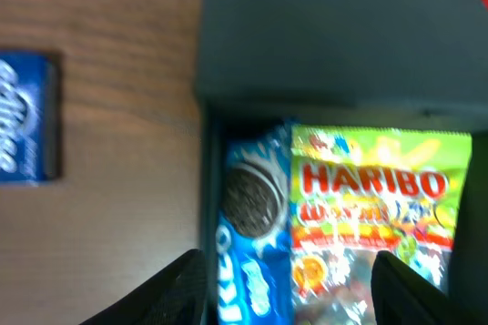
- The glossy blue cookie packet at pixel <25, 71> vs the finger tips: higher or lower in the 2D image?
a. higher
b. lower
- a
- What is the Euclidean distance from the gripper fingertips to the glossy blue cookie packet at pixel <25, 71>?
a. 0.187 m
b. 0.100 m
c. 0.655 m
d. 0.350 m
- a
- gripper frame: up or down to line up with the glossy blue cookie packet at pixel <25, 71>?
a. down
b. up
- b
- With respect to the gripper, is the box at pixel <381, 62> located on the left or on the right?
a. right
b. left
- a
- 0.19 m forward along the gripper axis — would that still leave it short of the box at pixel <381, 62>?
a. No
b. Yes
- a
